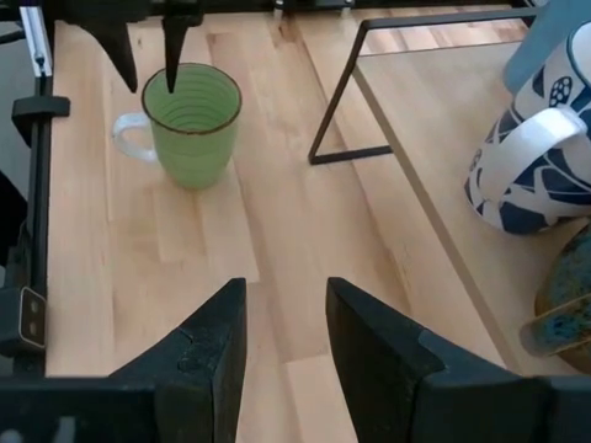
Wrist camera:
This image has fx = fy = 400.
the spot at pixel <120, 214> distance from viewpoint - 40 cm.
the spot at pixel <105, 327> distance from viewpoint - 34 cm.
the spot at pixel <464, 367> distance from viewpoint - 6 cm.
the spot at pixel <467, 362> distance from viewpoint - 7 cm.
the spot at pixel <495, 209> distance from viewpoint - 27 cm.
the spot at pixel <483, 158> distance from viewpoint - 26 cm.
